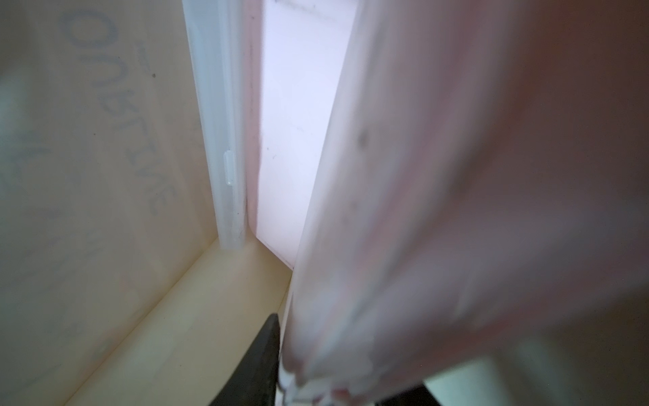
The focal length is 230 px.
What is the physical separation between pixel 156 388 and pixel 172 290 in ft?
0.221

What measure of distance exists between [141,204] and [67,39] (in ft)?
0.320

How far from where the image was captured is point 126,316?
171mm

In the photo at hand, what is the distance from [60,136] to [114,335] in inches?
5.16

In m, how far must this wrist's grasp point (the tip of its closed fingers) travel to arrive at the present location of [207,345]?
0.143

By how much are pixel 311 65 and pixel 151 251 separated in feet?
0.605

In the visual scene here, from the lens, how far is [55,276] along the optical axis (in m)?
0.131

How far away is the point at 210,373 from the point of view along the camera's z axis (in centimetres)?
17.5

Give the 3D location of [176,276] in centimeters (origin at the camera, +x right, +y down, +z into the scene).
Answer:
(-13.1, 6.7, 20.8)

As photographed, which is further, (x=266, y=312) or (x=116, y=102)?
(x=266, y=312)

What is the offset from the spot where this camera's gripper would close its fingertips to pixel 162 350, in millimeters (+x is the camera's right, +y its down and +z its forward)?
(-122, 58, 79)

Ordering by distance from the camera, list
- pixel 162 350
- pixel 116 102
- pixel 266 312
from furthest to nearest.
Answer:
1. pixel 266 312
2. pixel 162 350
3. pixel 116 102

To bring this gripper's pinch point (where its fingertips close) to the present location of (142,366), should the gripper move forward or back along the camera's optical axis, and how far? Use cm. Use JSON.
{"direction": "forward", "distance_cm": 7.0}

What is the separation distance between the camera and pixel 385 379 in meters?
0.072

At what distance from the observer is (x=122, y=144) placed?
0.508ft

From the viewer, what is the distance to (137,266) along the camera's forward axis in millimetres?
174

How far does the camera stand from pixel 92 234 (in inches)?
5.72

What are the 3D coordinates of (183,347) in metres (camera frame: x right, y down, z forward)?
(-0.108, 0.110, 0.179)

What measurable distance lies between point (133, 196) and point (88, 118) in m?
0.053

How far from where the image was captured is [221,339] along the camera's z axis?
191 mm

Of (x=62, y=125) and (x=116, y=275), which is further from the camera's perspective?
(x=116, y=275)

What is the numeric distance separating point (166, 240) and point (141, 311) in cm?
5.3

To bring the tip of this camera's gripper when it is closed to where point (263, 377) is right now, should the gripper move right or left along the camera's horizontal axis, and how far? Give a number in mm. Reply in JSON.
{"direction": "left", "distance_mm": 17}

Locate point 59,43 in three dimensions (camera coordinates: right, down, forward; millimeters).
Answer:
(-136, -75, 118)

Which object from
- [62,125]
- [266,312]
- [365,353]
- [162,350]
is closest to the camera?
[365,353]

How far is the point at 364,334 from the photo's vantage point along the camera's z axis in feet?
0.218
